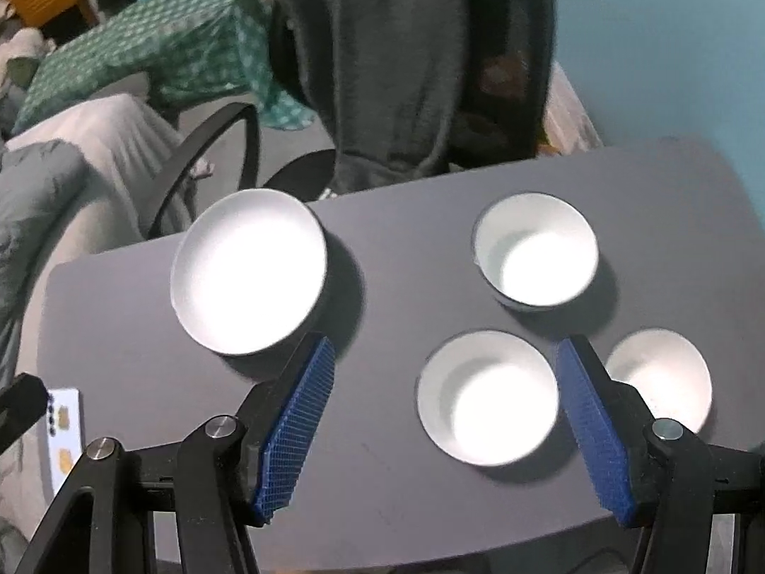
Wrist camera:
I'd like to know the width of the white dark-rimmed bowl @ column 533, row 246. (Unit: centimeters) Reply in plain English. -> I'd say 10.5 cm.
Compute the norm of the vector from the white dark-rimmed bowl @ column 533, row 246 to the white plate @ column 250, row 265. (Unit: centimeters) Reply in plain English. -> Best guess: 27.3 cm.
